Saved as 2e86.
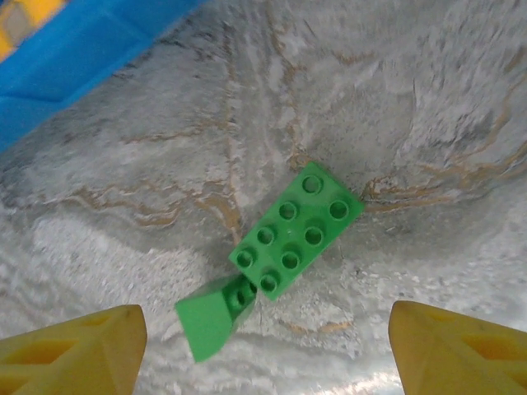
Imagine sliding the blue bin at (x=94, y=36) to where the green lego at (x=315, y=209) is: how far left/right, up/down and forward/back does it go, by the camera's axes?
Right by 0.099 m; down by 0.077 m; forward by 0.002 m

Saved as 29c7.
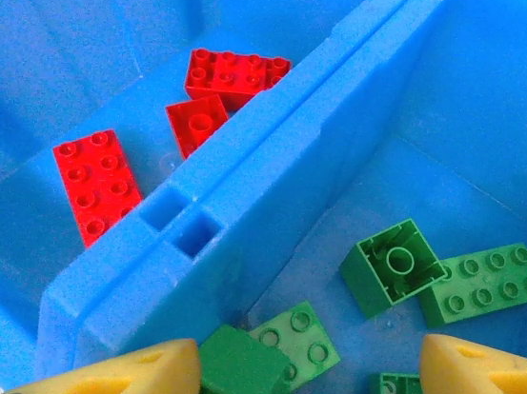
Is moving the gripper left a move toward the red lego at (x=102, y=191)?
Yes

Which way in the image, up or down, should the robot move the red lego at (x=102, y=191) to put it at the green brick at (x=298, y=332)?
Down

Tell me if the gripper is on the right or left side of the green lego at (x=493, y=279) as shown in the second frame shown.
Left

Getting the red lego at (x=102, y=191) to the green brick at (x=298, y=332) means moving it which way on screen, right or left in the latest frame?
Right

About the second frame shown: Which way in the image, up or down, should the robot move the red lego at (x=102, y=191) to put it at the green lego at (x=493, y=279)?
Down

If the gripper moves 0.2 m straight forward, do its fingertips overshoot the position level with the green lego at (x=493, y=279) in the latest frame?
Yes

